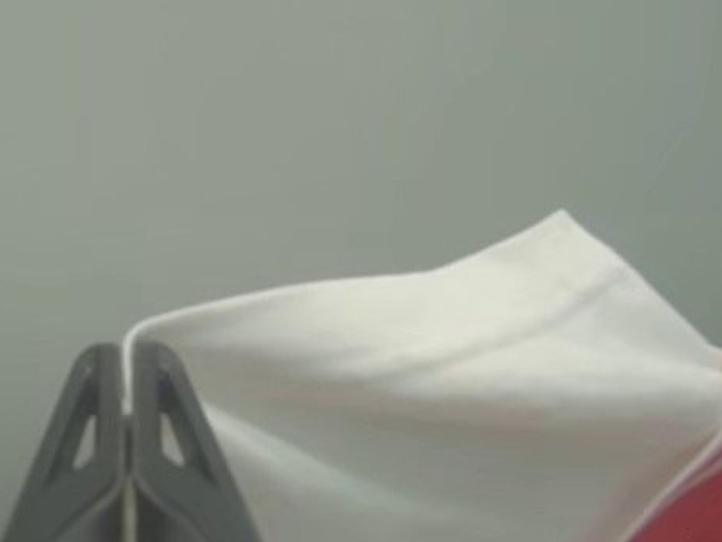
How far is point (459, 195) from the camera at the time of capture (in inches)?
27.36

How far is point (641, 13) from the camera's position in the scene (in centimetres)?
68.5

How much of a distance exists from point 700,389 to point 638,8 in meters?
0.583

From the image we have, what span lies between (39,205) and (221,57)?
0.599 ft

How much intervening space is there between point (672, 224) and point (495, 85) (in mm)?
225

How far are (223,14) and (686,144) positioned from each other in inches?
16.38

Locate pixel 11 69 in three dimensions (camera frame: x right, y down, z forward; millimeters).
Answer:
(-253, -152, 531)

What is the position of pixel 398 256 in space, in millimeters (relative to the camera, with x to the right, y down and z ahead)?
(29, -12, 696)

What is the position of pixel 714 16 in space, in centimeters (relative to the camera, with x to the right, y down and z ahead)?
(27.2, -20.1, 70.8)

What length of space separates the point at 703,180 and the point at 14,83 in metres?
0.592

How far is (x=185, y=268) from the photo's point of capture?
638 mm

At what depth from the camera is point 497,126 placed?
0.682m

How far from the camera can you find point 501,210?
714mm

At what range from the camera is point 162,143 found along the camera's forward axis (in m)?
0.591

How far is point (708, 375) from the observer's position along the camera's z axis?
0.169 m

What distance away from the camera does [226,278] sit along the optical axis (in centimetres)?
65.1

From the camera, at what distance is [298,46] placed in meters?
0.600
